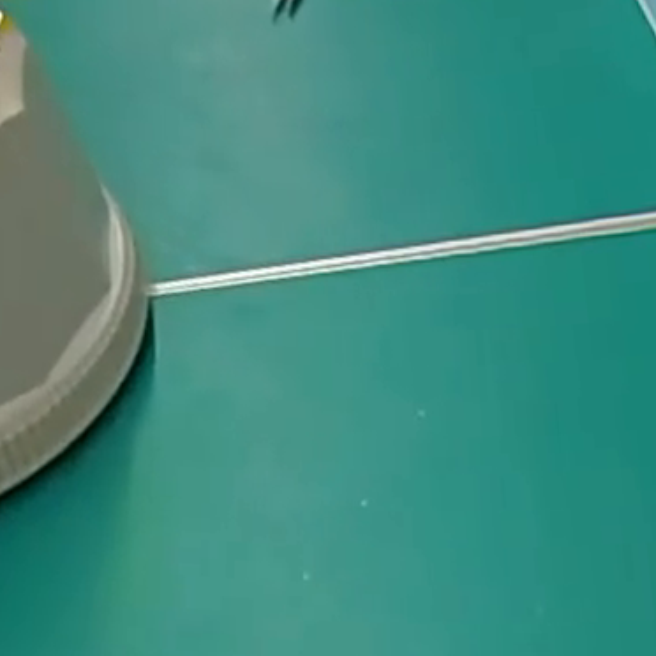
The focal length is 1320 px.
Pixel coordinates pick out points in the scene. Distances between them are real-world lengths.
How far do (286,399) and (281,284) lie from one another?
5.2 centimetres

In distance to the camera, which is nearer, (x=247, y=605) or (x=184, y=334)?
(x=247, y=605)

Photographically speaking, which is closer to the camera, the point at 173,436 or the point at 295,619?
the point at 295,619

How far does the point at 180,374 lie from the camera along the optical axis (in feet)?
1.424

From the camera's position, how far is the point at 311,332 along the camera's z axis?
1.437ft

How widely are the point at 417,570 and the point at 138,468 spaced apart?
0.090 m

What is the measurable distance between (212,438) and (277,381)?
1.10 inches

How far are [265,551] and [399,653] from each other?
0.051 meters

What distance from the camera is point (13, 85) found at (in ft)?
1.204

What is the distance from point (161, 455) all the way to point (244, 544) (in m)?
0.040

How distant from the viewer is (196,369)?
43.4 centimetres

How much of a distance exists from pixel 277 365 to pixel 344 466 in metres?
0.043

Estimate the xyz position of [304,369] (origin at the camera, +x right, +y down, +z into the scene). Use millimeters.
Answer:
(-8, 13, 428)

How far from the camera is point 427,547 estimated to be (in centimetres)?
38.8

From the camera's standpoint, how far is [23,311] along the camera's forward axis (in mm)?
471

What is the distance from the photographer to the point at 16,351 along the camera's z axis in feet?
1.570

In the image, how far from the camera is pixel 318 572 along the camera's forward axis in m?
0.383

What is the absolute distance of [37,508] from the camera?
1.308 feet

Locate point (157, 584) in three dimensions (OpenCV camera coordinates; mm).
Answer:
(-48, 72, 380)

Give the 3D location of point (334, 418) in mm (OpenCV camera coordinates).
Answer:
(2, 28, 415)
